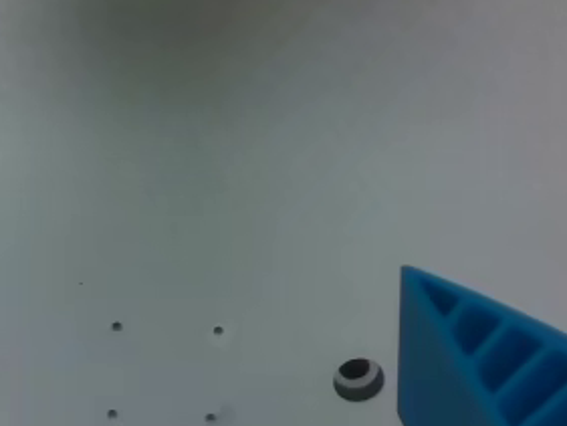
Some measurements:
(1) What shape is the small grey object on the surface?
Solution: It is round, like a short ring with a dark opening on top.
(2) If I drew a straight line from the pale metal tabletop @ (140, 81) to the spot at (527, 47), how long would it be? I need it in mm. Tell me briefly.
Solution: Just about 98 mm.
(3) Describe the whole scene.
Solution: A mostly bare, pale grey surface fills the view, with a few small dark holes toward the lower left. A small dark and light grey ring-like object sits near the bottom, next to a blue ribbed gripper finger that comes in from the right. The top of the picture is darker and blurry.
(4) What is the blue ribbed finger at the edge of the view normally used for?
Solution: Gripping and picking up objects.
